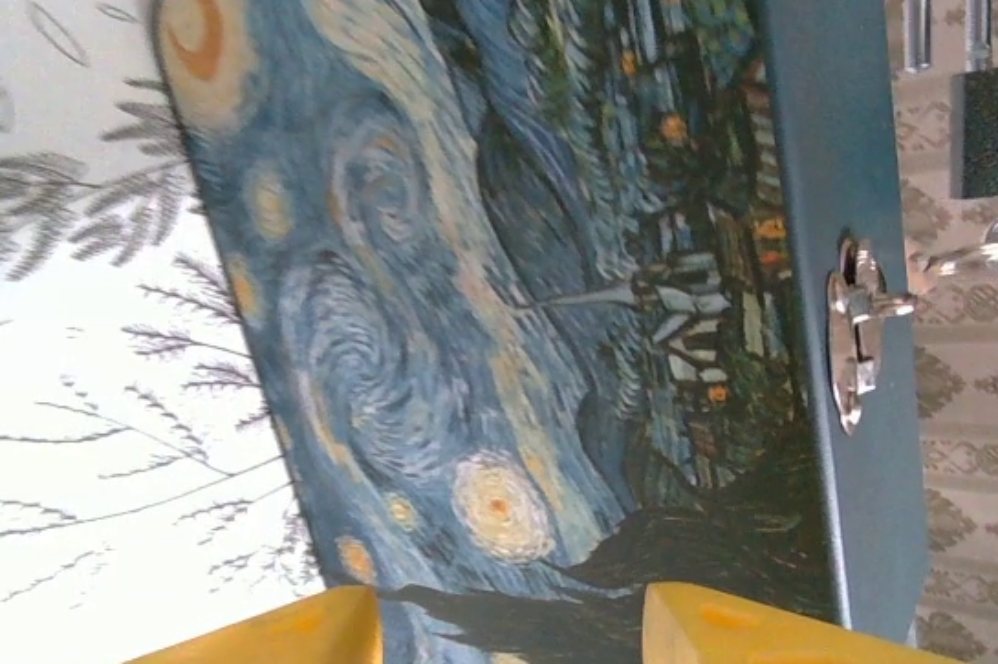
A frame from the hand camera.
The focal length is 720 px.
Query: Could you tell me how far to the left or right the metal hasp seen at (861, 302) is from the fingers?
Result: right 0.050 m
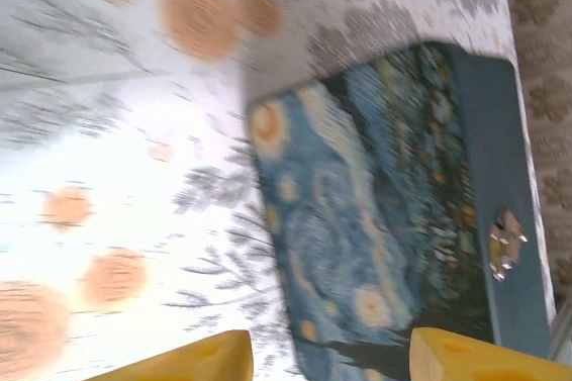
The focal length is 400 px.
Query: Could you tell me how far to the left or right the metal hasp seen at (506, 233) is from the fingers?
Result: right 0.074 m
